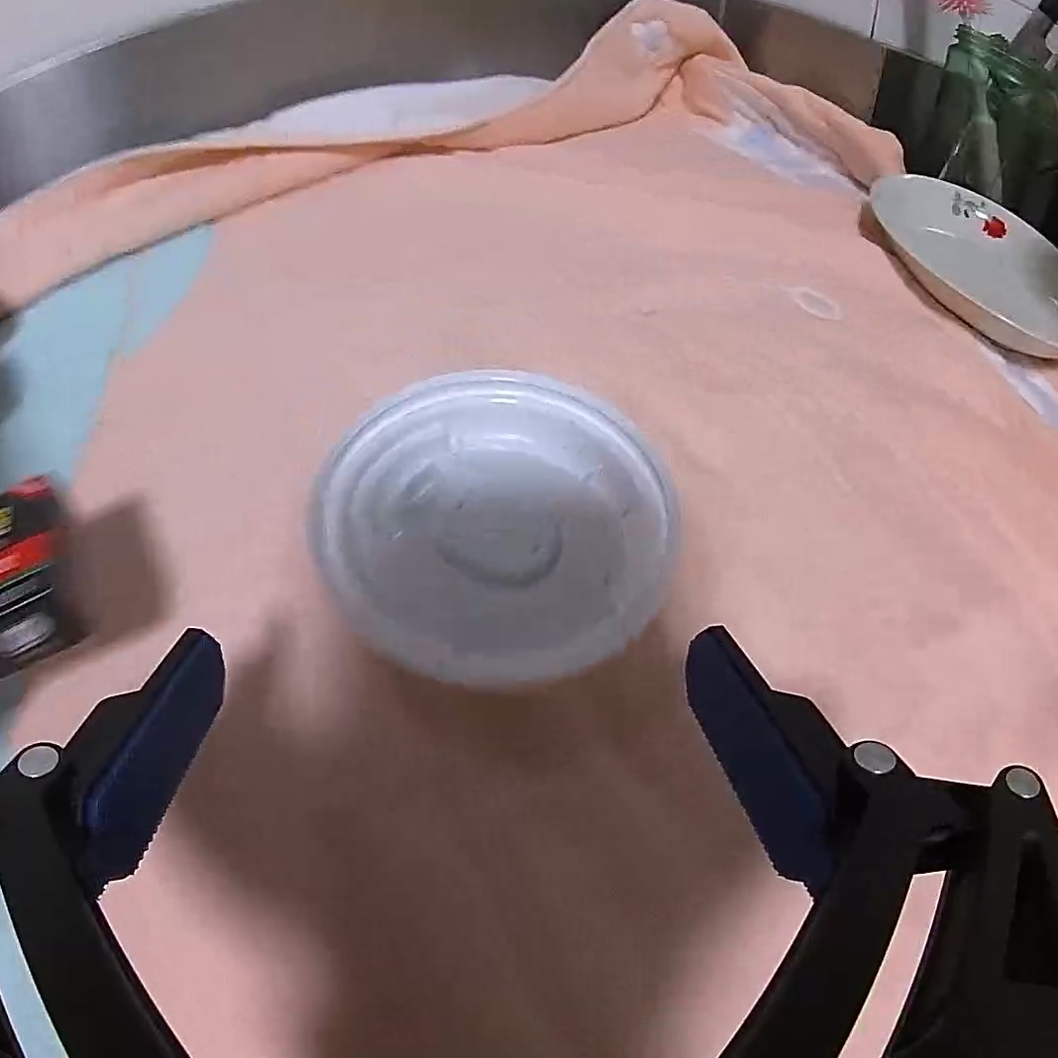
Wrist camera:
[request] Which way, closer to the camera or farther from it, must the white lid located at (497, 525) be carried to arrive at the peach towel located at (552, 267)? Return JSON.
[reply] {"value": "farther"}
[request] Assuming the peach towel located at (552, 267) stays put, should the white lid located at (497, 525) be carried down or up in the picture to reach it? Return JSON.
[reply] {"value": "up"}
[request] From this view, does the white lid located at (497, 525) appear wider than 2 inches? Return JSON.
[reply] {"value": true}
